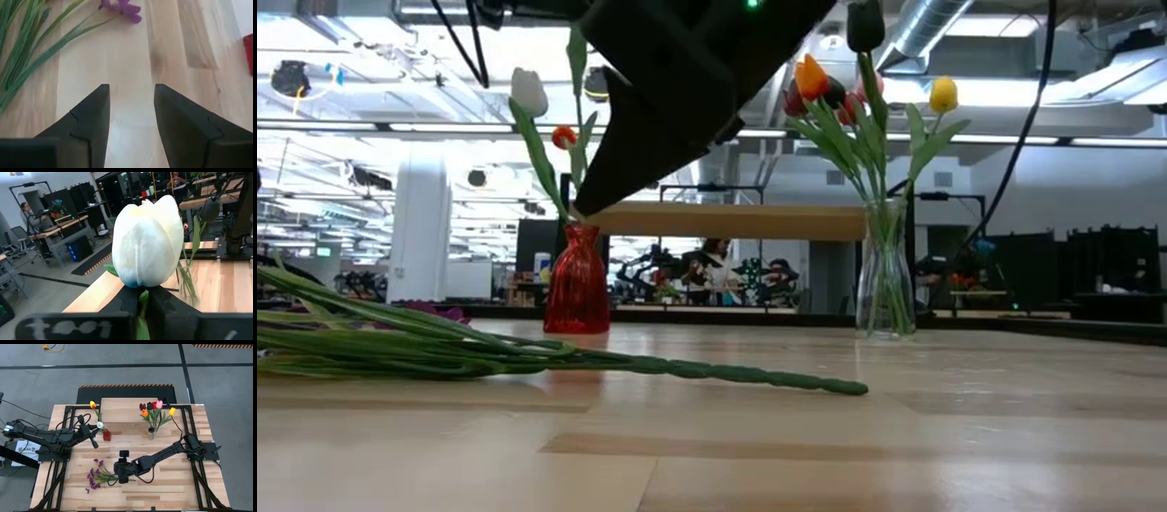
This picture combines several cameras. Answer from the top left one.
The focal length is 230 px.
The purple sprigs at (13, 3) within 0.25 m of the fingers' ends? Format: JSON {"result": true}
